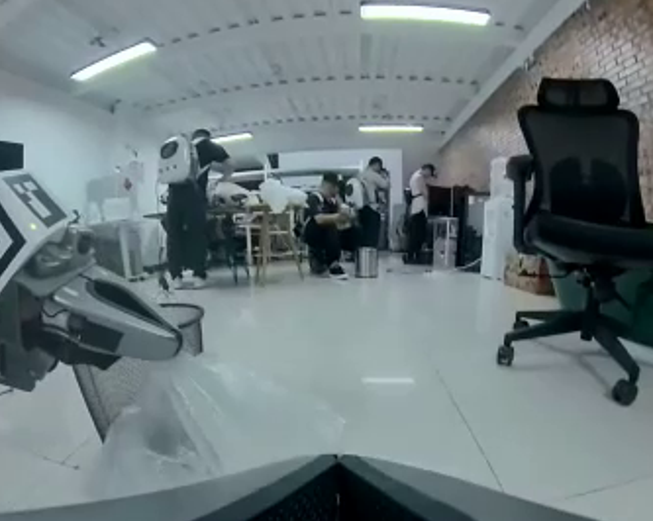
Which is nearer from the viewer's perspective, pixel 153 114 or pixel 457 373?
pixel 457 373

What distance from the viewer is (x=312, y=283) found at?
2742 mm

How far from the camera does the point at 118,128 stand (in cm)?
431.5

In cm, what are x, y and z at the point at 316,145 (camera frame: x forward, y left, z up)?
(593.7, 20.7, 231.7)

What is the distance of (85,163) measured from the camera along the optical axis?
3.713m

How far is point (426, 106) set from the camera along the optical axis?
5142 mm

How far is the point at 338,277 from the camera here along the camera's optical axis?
307.1cm

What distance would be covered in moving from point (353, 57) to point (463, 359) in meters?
4.293

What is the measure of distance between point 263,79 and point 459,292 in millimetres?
4261

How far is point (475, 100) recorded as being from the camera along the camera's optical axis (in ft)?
13.678

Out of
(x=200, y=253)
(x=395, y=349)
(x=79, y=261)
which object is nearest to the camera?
(x=79, y=261)

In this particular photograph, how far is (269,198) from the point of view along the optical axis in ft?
8.071

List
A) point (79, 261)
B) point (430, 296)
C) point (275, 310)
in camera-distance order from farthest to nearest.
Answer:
point (430, 296)
point (275, 310)
point (79, 261)

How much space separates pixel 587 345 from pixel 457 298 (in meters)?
1.009

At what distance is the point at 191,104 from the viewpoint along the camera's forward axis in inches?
189.98

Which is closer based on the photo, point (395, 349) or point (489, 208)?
point (395, 349)

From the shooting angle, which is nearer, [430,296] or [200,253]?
[430,296]

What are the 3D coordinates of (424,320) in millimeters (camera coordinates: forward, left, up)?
(1366, -478, -283)

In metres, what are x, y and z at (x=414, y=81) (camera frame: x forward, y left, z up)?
(4.292, -1.319, 2.842)

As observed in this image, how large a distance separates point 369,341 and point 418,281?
1.823m

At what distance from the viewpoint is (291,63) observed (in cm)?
394.4

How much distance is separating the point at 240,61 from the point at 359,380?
14.943 feet

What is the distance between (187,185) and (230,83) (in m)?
2.814
